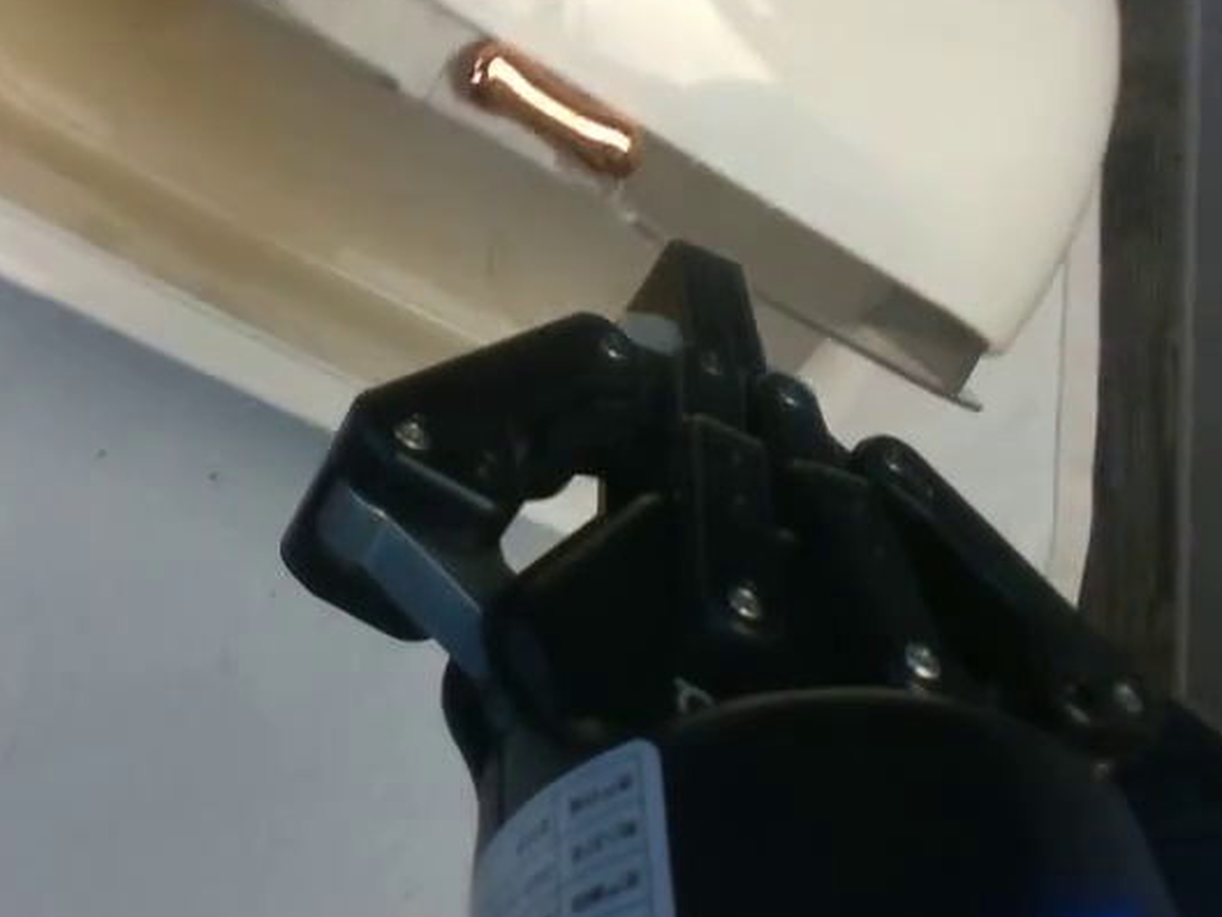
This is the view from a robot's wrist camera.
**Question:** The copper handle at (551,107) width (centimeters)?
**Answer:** 1.2 centimeters

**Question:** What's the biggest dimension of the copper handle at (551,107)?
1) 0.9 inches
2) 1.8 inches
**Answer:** 2

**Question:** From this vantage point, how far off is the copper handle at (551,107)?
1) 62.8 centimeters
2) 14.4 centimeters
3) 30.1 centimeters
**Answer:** 3

